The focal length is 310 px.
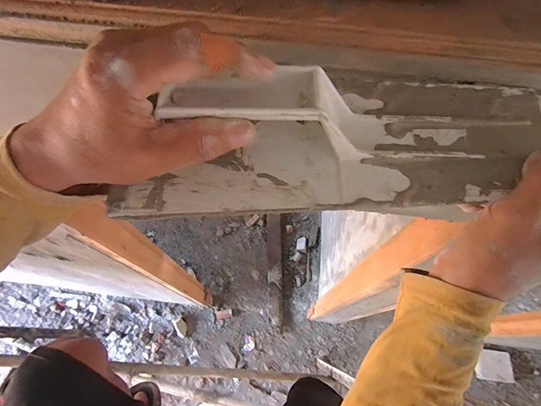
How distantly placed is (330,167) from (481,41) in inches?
5.32

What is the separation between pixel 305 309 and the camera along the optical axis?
228.3 centimetres

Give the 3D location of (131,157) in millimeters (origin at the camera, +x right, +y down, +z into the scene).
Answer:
(-73, -24, 162)

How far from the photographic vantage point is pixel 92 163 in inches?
6.48

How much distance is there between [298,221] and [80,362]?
2.285 m

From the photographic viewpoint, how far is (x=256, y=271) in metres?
2.470

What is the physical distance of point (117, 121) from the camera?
0.493 feet

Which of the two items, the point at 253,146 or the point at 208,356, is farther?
the point at 208,356

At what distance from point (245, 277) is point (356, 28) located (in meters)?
2.358

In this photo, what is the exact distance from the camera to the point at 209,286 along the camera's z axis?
237.6cm

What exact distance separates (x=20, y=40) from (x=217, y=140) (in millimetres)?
213

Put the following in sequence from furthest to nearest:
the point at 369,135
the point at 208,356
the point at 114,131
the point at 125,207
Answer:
the point at 208,356 > the point at 369,135 > the point at 125,207 > the point at 114,131

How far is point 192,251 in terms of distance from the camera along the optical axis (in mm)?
2503

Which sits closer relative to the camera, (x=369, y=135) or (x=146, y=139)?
(x=146, y=139)

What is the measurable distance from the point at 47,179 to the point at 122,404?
1.229ft

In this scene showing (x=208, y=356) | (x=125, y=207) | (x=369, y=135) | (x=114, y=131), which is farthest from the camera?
(x=208, y=356)

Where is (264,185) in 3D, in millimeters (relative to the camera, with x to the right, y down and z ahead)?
(-4, -11, 204)

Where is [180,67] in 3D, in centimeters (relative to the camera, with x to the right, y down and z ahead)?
(-4.1, -6.2, 14.2)

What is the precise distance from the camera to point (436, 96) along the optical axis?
22.9 cm

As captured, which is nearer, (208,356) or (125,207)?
(125,207)

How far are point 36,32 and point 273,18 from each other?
18.6 cm

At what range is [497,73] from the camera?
8.82 inches

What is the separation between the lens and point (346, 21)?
21.7cm
